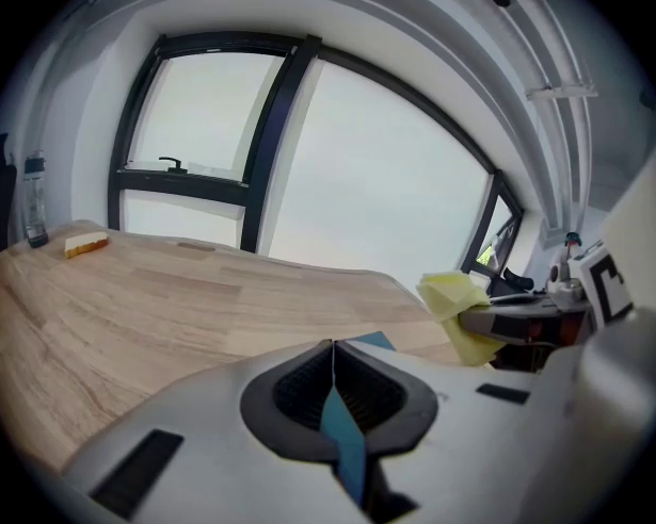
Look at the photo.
<question>Pixel <265, 311> or pixel <384, 207>: which one is farther away from the camera?</question>
<answer>pixel <384, 207></answer>
<question>How far back from the lens is pixel <252, 133> (inches)? Number only.</question>
<answer>23.7</answer>
<question>I want to know how far pixel <344, 354> is from the camera. Measure in inches. Number only.</question>
<answer>3.6</answer>
<question>In terms of distance to the camera, which is greater: pixel <321, 305> or pixel <422, 226>?</question>
<answer>pixel <422, 226></answer>
